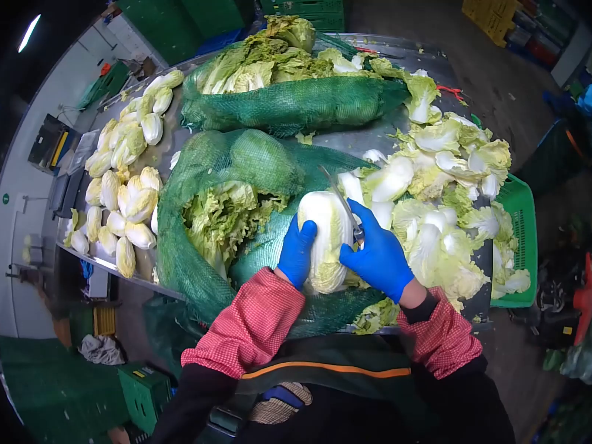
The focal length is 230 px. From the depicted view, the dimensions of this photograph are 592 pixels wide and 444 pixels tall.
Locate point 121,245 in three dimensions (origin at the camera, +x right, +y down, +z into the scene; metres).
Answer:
(-0.642, 0.078, 0.648)

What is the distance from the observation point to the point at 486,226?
0.443m

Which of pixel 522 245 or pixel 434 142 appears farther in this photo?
pixel 522 245

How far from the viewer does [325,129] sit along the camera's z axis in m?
0.613

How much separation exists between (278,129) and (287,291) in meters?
0.428

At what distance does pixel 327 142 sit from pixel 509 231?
0.855 meters

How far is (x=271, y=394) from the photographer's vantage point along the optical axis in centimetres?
19.7

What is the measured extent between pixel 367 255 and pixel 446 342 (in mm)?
182

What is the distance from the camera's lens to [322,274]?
1.099ft

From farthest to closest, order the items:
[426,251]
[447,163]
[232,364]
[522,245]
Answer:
[522,245]
[447,163]
[426,251]
[232,364]

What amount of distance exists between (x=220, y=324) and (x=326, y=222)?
239mm

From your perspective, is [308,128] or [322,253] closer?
[322,253]

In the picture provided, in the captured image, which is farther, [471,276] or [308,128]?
[308,128]

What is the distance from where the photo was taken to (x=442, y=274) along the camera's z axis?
1.291ft

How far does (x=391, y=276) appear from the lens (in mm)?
278

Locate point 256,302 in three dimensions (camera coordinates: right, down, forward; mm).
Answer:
(-63, 124, 333)

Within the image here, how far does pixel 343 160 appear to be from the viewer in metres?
0.576

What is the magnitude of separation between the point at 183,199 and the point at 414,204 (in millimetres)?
551

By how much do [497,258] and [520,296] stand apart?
0.199 metres

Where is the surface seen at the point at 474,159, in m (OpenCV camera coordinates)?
(0.498, -0.183, 0.472)

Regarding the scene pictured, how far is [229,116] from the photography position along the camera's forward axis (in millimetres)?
568

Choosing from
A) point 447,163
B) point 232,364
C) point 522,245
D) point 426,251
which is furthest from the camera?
point 522,245

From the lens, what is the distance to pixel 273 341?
1.131 ft
